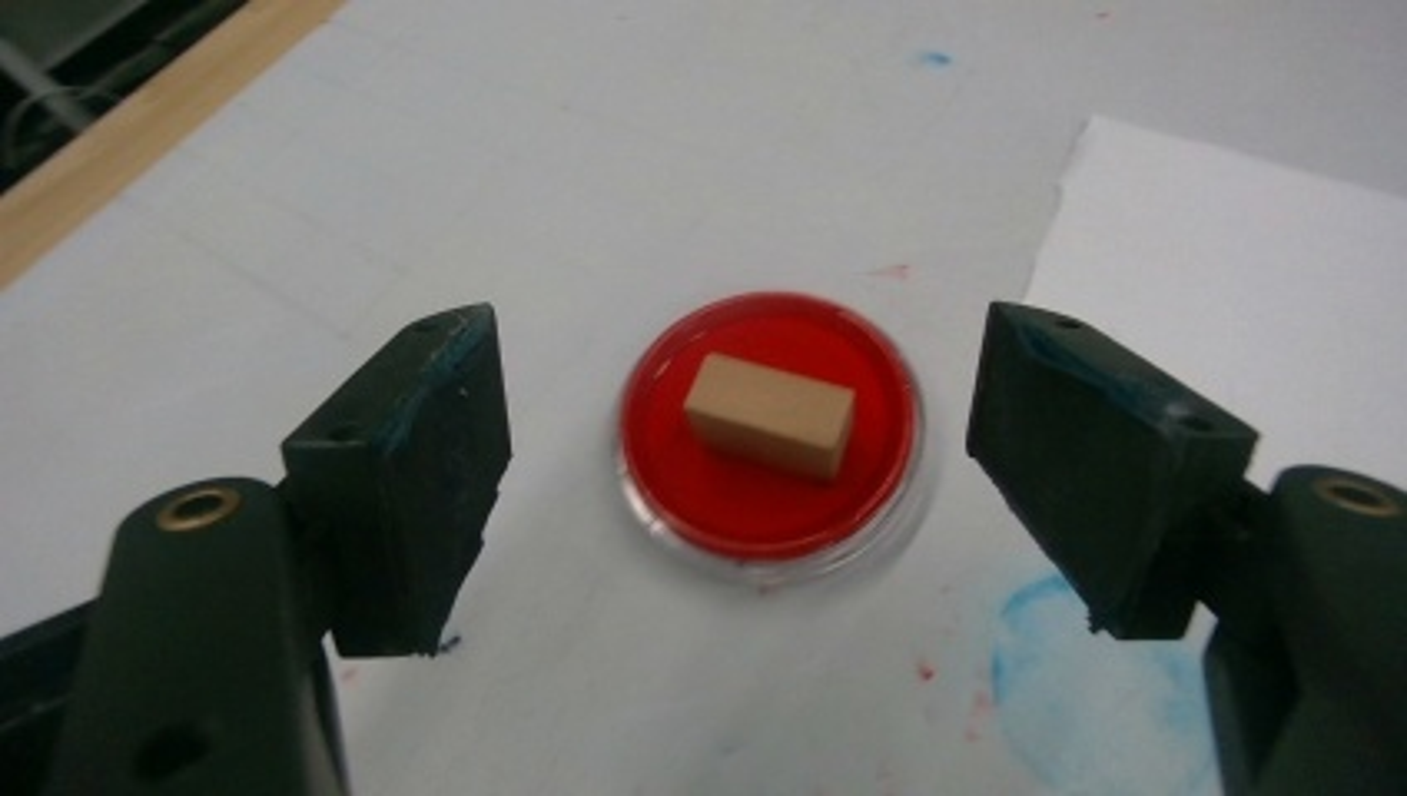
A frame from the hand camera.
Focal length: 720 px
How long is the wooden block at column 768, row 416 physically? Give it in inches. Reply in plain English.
Looks like 1.5 inches.

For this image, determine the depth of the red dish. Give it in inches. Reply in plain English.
It's 6.8 inches away.

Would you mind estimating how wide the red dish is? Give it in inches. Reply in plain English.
My estimate is 3.0 inches.

